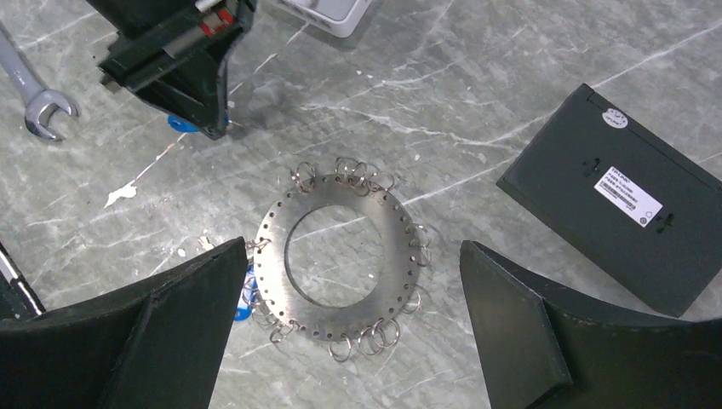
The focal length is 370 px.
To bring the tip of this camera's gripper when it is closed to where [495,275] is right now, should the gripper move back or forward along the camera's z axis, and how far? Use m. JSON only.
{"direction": "back", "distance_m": 0.041}

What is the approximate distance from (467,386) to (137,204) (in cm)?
33.1

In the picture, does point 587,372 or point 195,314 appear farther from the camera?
point 195,314

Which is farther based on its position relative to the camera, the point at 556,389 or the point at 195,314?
the point at 195,314

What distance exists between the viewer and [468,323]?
0.984ft

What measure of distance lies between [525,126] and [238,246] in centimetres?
26.1

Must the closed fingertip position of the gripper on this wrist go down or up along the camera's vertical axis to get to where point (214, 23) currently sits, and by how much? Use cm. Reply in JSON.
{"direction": "up", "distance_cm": 12.3}

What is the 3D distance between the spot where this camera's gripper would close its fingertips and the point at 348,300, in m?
0.175

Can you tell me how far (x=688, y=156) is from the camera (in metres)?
0.296

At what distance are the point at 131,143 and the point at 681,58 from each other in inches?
19.35

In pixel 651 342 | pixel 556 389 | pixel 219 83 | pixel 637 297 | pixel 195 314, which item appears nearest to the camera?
pixel 651 342

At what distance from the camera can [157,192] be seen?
1.115 ft

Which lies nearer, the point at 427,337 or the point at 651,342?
the point at 651,342

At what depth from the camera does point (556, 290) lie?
9.0cm

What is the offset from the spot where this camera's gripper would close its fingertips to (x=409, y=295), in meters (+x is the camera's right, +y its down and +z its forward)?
(0.041, 0.058, 0.158)

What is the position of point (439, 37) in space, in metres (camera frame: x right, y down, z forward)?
(0.064, -0.147, 0.328)

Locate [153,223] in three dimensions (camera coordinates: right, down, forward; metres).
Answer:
(-0.196, 0.019, 0.337)

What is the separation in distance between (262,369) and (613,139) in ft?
1.107

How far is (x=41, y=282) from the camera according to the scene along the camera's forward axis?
0.343 metres

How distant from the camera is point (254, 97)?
0.340m

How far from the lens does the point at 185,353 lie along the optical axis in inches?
3.94

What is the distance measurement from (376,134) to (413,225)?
8.6 centimetres

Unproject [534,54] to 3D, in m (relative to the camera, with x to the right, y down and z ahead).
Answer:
(0.144, -0.128, 0.317)

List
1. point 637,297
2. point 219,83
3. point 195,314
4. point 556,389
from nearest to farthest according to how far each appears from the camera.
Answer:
point 556,389
point 195,314
point 219,83
point 637,297

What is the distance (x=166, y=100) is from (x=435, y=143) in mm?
215

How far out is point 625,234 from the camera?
0.272 m

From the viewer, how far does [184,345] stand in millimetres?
99
